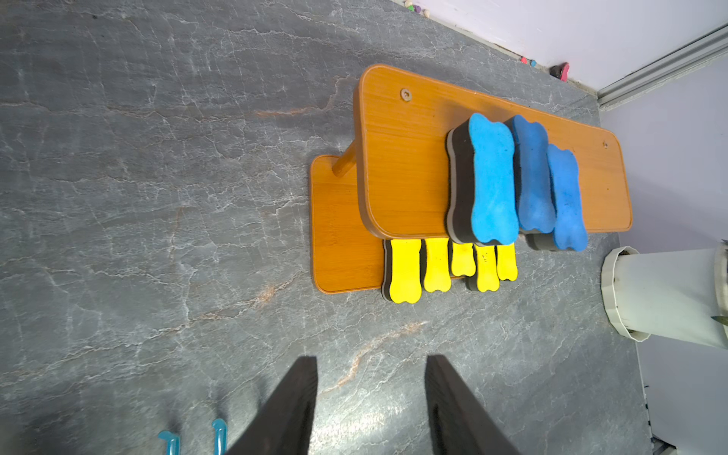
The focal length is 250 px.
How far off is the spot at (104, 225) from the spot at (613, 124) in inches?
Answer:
36.0 in
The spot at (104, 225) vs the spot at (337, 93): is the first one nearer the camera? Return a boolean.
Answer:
True
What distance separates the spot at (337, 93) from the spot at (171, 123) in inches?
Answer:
6.6 in
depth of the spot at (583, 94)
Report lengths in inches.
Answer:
21.5 in
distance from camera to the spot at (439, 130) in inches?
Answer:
6.4 in
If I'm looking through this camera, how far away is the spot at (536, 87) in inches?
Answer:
18.6 in
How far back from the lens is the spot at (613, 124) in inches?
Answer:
23.8 in
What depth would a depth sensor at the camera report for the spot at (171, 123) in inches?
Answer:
8.9 in
